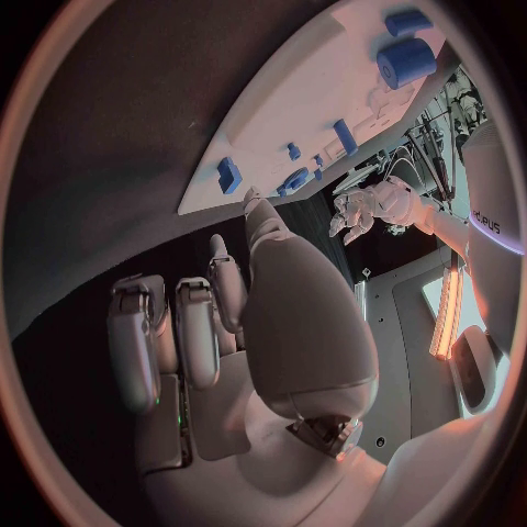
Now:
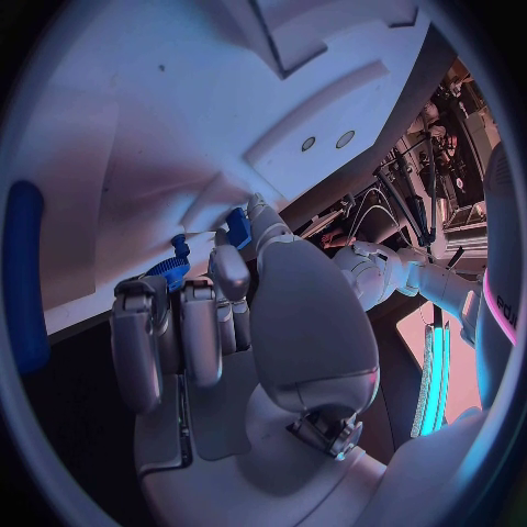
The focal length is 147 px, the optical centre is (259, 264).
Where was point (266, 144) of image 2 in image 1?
[356, 129]
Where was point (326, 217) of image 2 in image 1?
[362, 171]
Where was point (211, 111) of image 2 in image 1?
[350, 121]
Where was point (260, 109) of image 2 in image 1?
[359, 120]
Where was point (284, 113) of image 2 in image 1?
[363, 120]
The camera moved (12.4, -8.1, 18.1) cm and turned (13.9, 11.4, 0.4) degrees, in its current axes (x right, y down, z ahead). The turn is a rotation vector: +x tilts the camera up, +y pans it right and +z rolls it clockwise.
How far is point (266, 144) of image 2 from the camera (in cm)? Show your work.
In image 1: (356, 129)
Lens distortion: too large to triangulate
Estimated depth ≈ 8.1 cm
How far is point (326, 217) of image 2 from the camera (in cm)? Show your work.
In image 1: (362, 171)
Lens distortion: too large to triangulate
Estimated depth ≈ 144.1 cm
